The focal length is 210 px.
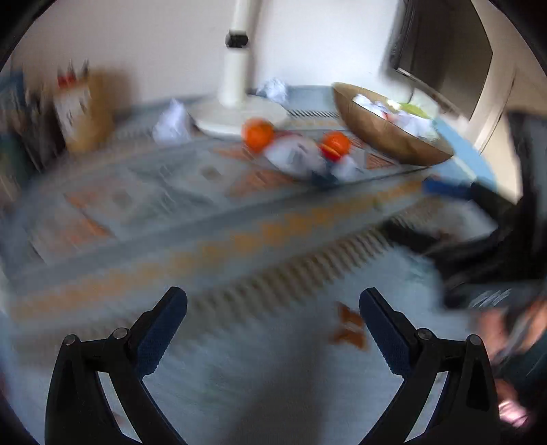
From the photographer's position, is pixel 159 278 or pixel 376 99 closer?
pixel 159 278

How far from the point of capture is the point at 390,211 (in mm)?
219

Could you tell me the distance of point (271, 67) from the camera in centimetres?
33.8

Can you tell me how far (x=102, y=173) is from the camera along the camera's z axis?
0.189 metres

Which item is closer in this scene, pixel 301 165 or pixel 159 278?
pixel 159 278

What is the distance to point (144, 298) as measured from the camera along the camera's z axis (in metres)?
0.122

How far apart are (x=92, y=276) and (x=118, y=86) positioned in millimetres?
331

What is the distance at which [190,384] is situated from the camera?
0.310 ft

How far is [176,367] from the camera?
0.099 m

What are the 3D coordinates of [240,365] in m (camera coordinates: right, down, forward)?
(-0.019, 0.083, 0.108)

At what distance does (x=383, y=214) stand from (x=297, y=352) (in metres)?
0.173

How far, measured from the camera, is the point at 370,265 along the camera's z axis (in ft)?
0.554

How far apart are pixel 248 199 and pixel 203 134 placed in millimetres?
142

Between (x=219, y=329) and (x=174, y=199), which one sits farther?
(x=174, y=199)

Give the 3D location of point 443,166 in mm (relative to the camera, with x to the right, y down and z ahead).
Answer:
(430, -155, 377)

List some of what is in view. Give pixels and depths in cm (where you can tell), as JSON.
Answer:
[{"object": "plush", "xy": [297, 159], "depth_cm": 19.8}, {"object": "bowl", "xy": [386, 134], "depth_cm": 24.5}, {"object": "oranges", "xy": [258, 134], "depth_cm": 22.5}, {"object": "dark monitor", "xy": [441, 65]}]

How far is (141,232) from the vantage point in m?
0.153

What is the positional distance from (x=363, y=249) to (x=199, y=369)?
0.535 ft
